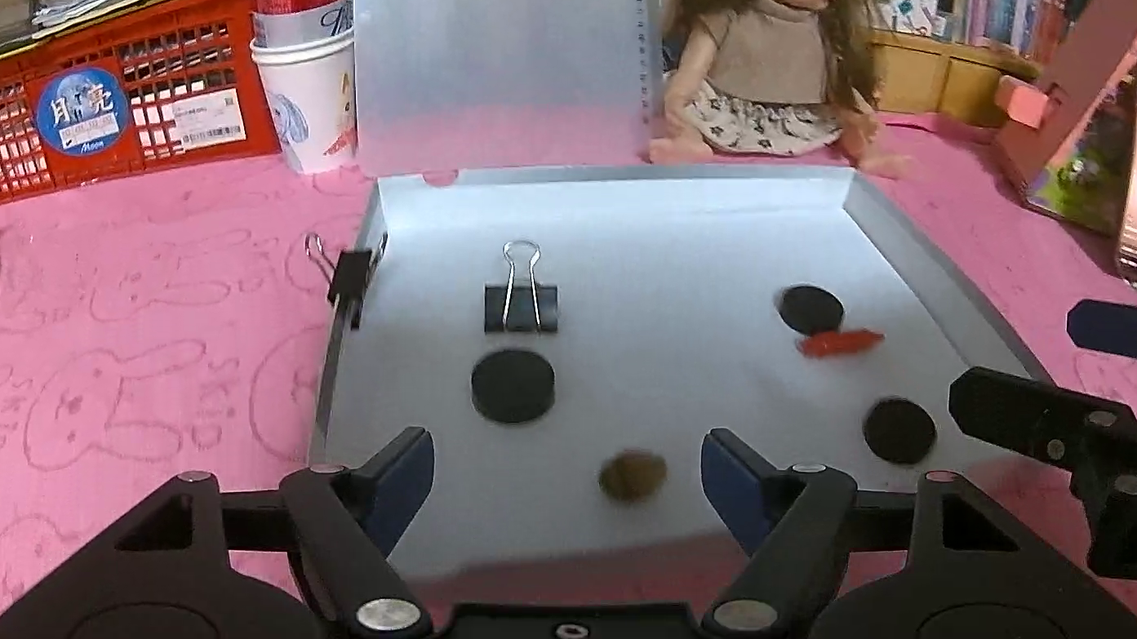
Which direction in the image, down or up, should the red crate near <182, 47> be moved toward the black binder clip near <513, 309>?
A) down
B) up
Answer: A
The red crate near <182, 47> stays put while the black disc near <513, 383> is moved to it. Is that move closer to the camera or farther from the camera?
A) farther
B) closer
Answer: A
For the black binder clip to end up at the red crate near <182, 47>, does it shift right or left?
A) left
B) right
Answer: A
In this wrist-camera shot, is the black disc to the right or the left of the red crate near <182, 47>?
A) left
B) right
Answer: B
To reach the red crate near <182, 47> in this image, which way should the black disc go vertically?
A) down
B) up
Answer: B
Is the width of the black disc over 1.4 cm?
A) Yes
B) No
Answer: A
